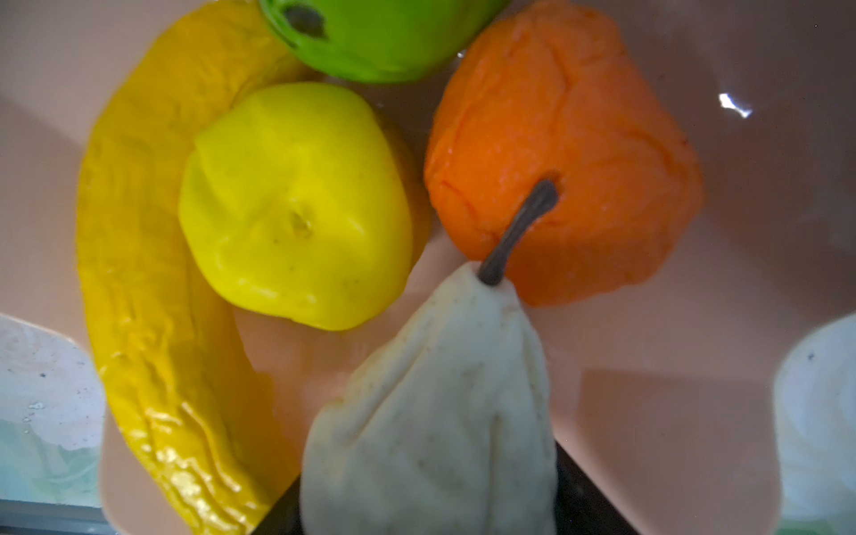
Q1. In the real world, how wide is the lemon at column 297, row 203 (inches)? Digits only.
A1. 2.3

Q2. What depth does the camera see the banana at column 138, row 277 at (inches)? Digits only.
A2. 3.1

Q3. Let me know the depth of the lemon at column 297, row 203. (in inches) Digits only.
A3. 2.8

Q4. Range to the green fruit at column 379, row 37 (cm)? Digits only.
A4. 6.3

